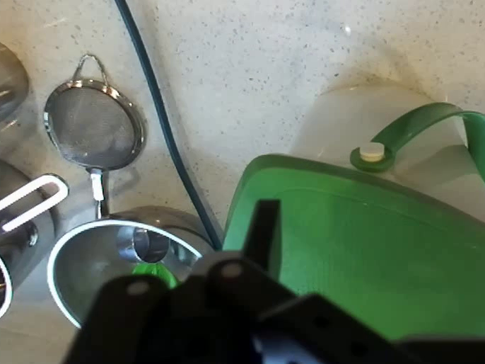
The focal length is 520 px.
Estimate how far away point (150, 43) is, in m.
0.491
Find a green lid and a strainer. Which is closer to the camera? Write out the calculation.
Green lid: pixel (413, 265), depth ≈ 26.2 cm
Strainer: pixel (92, 118), depth ≈ 52.1 cm
Compare the depths: 26.2 < 52.1
Closer: green lid
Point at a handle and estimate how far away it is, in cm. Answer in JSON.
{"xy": [45, 180], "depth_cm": 44.1}
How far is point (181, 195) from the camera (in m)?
0.579
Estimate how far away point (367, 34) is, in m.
0.466
